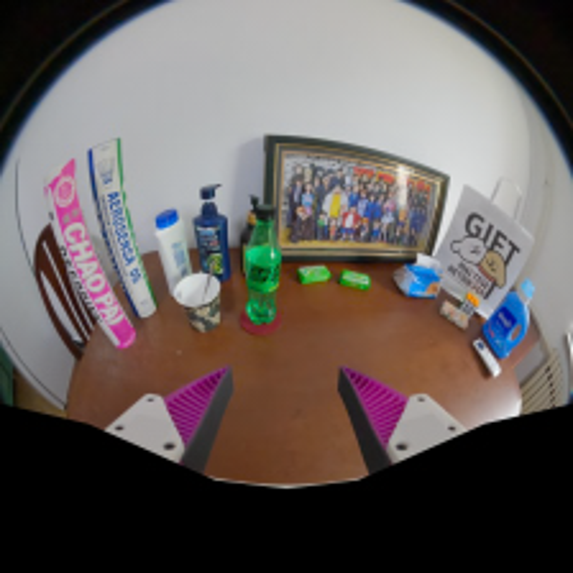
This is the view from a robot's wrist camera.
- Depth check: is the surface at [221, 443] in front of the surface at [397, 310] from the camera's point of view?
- Yes
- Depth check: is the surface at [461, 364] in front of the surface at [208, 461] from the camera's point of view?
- No
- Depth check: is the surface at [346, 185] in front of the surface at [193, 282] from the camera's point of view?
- No
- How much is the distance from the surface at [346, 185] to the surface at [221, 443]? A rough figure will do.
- 65cm
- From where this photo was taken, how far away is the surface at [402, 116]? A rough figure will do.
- 45cm
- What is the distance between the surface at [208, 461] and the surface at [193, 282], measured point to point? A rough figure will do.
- 35cm
